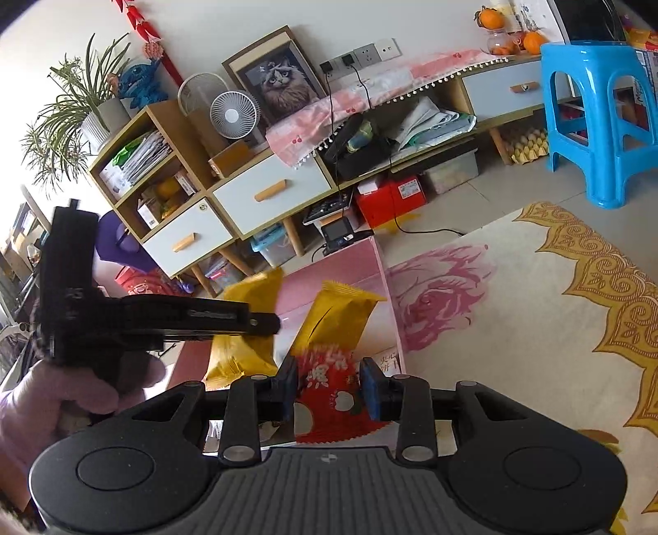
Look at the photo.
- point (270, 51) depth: 86 cm
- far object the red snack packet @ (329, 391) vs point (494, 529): The red snack packet @ (329, 391)
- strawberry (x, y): Not in frame
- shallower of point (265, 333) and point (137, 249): Point (265, 333)
